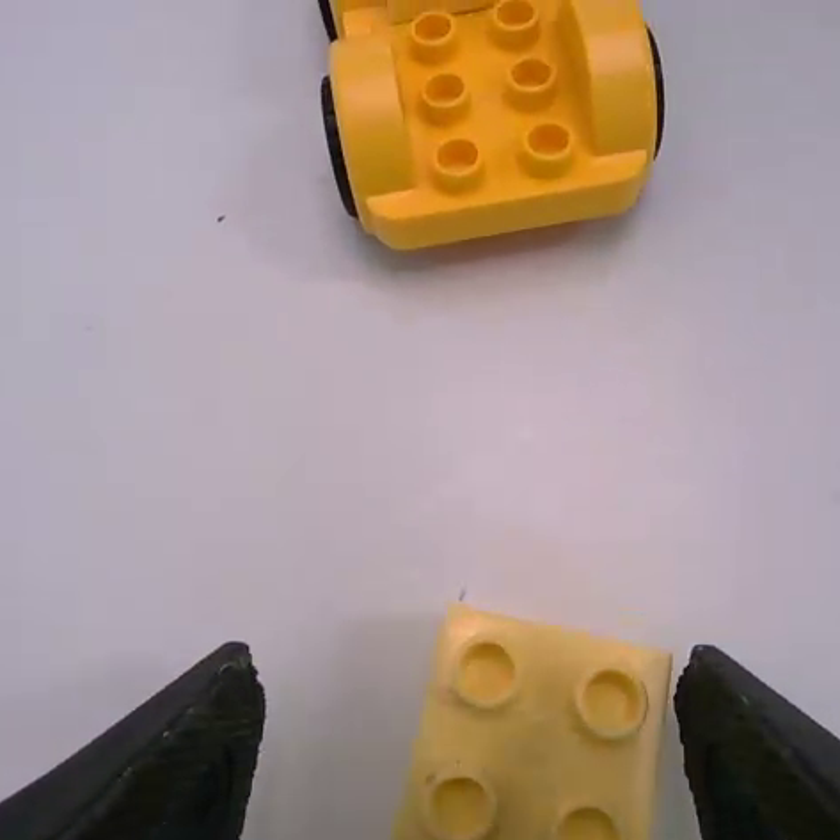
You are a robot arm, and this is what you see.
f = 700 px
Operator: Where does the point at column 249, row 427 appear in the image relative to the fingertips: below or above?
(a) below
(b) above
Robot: (b) above
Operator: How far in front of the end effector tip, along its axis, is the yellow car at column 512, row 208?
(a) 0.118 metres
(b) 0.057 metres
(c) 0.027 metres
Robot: (b) 0.057 metres
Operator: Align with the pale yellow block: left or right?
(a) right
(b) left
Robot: (a) right
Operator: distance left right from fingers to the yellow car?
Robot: right 0.008 metres
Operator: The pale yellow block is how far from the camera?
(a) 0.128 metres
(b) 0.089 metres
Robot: (b) 0.089 metres
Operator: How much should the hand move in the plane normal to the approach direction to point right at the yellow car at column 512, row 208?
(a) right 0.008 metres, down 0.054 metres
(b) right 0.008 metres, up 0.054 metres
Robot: (b) right 0.008 metres, up 0.054 metres
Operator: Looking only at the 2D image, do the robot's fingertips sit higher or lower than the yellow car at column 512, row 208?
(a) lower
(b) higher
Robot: (a) lower
